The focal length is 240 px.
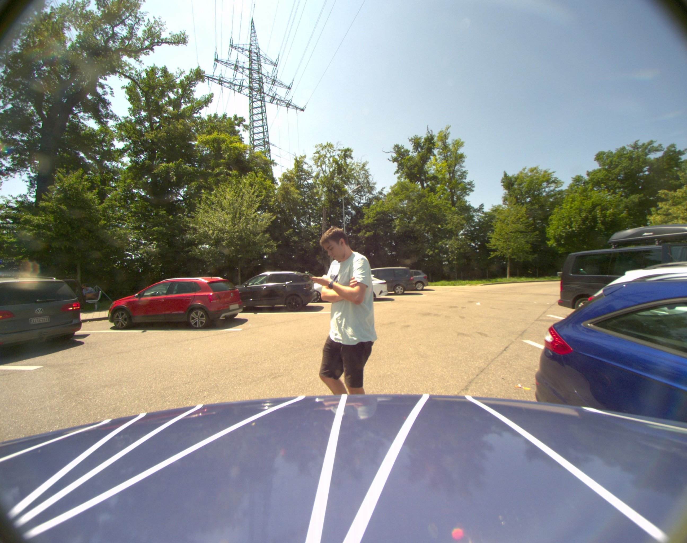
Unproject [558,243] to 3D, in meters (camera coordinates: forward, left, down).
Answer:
(25.78, -22.79, -3.28)

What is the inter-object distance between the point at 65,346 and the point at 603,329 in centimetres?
978

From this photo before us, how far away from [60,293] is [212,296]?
314 centimetres

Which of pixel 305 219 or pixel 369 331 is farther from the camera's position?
pixel 305 219

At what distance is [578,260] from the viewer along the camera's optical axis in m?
6.71

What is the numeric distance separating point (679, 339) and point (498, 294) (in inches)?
595

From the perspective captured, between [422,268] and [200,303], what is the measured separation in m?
26.6

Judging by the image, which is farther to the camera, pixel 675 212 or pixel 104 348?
pixel 675 212

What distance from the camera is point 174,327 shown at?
6.89 metres

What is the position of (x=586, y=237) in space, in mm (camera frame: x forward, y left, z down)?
(24272, -24317, -3697)

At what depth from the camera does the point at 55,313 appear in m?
5.44

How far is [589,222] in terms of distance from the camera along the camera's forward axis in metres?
23.9

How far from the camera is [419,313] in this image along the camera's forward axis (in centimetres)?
912

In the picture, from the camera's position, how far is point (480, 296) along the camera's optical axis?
1400 centimetres

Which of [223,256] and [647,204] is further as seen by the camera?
[647,204]

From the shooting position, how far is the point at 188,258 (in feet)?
66.8

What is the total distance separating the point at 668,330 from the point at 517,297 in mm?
14163

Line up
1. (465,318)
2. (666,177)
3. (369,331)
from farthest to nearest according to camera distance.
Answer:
1. (666,177)
2. (465,318)
3. (369,331)

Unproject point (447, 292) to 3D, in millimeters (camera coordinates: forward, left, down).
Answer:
(16539, -7046, 1222)

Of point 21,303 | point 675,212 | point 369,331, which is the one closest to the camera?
point 369,331

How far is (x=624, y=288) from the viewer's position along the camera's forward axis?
3.66 metres

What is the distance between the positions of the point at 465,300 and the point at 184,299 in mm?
12225

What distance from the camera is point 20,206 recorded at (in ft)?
60.4
